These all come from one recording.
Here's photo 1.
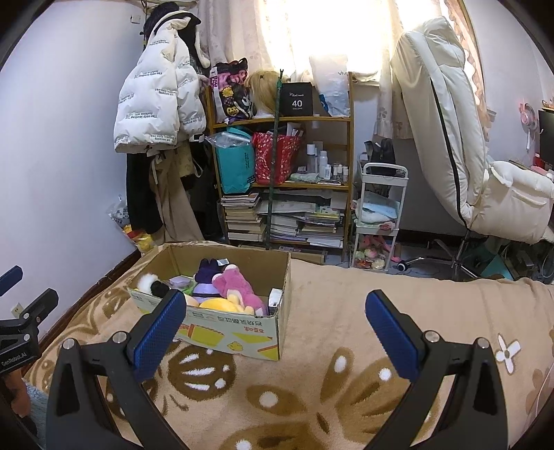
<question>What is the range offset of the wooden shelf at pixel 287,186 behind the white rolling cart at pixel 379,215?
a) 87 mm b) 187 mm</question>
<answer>b) 187 mm</answer>
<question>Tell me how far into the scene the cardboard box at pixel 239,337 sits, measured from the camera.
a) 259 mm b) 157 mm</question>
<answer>a) 259 mm</answer>
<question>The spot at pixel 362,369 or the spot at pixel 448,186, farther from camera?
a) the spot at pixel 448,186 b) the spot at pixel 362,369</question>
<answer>a) the spot at pixel 448,186</answer>
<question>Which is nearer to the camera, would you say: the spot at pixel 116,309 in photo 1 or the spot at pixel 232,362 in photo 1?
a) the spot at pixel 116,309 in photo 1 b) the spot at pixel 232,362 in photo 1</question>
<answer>b) the spot at pixel 232,362 in photo 1</answer>
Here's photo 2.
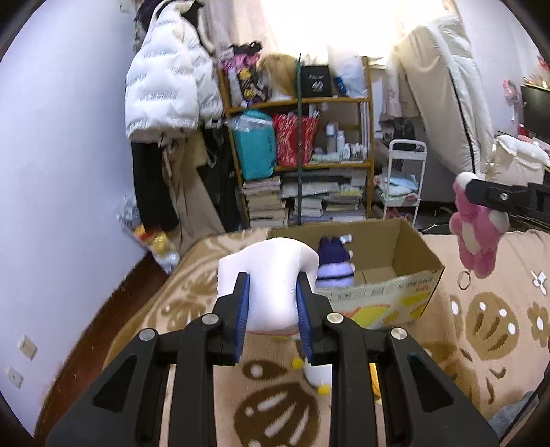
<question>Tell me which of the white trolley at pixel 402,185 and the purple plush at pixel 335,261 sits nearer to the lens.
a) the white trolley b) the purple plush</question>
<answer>b) the purple plush</answer>
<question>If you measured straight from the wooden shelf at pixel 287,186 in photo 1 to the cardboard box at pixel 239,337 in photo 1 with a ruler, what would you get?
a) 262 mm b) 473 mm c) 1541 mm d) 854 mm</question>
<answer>d) 854 mm</answer>
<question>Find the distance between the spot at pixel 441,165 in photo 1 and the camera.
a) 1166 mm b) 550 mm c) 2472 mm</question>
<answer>b) 550 mm</answer>
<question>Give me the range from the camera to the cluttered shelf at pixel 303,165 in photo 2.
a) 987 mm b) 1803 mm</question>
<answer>a) 987 mm</answer>
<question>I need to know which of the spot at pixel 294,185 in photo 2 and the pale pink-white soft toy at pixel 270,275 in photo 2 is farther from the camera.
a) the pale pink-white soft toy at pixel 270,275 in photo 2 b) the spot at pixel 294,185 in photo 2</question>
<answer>b) the spot at pixel 294,185 in photo 2</answer>
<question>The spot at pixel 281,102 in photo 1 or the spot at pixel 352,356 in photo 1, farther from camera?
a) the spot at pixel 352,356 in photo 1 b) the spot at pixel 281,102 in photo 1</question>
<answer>b) the spot at pixel 281,102 in photo 1</answer>
